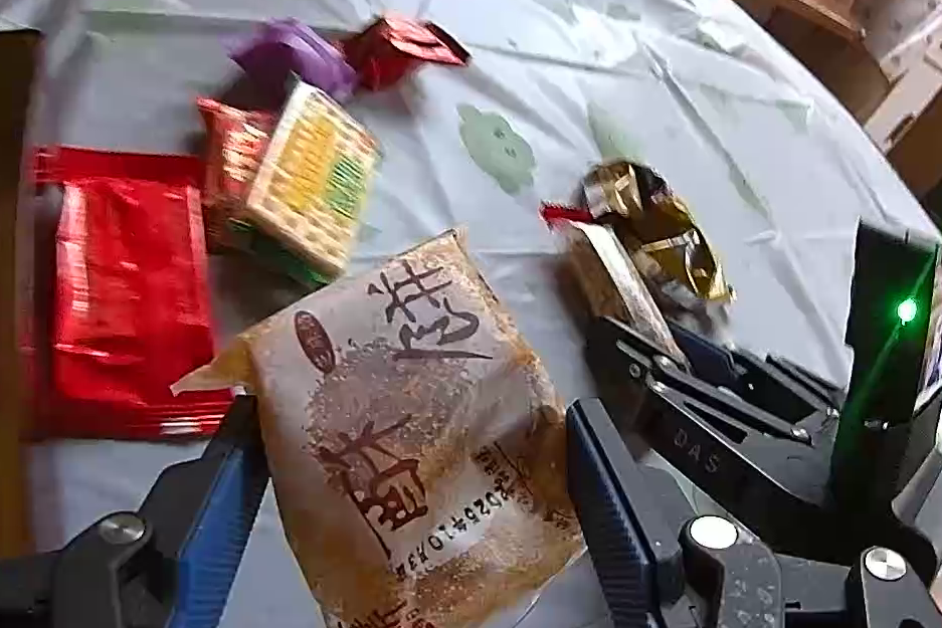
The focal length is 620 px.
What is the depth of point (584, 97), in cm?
40.2
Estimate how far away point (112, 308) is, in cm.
18.7
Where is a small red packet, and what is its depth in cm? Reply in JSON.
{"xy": [132, 323], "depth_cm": 18.8}
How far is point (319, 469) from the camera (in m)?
0.100
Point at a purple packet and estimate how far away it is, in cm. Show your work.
Location: (283, 50)
Edges: (265, 93), (329, 41)
Size in the image = √((329 - 265)² + (93 - 41)²) = 82 px
Actual size ≈ 4.1 cm
Distance from the camera = focal length × actual size / size in the image = 620 × 4.1 / 82 = 31.0 cm
